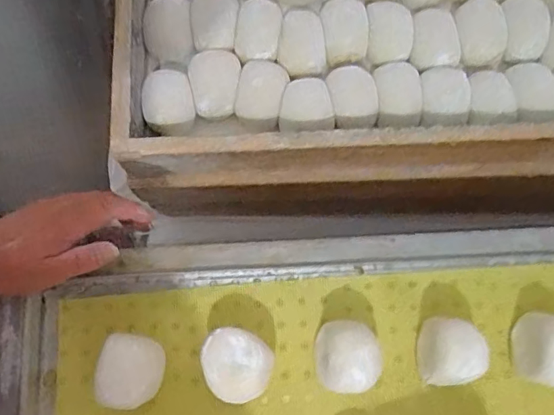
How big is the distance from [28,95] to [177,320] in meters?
0.82

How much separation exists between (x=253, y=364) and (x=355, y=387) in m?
0.08

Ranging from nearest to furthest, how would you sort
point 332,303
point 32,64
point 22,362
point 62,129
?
point 22,362, point 332,303, point 32,64, point 62,129

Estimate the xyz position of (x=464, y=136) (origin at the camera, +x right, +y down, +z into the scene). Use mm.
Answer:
(177, -67, 497)

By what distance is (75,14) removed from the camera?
94.5 centimetres

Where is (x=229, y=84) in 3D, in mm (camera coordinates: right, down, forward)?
(-50, -129, 541)

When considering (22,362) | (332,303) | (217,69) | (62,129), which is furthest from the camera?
(62,129)

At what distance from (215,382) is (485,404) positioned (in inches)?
9.40

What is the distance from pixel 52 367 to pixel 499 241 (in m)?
0.41

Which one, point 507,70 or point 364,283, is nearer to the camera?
point 364,283

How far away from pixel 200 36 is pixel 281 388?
1.215 feet

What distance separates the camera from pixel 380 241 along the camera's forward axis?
0.44 metres

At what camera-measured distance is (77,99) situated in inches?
43.96

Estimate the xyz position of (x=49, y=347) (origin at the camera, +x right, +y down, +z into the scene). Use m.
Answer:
(-0.206, 0.126, 0.461)

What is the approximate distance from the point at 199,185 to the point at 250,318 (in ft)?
0.55

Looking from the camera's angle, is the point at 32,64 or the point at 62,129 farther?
the point at 62,129

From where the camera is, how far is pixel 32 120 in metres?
1.13

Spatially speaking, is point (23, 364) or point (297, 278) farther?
point (297, 278)

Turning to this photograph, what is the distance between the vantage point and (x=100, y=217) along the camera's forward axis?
1.363ft

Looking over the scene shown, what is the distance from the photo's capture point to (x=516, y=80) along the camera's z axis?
570 millimetres

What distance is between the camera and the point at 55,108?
1.12 metres

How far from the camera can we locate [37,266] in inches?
15.23

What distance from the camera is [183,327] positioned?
46.8 cm
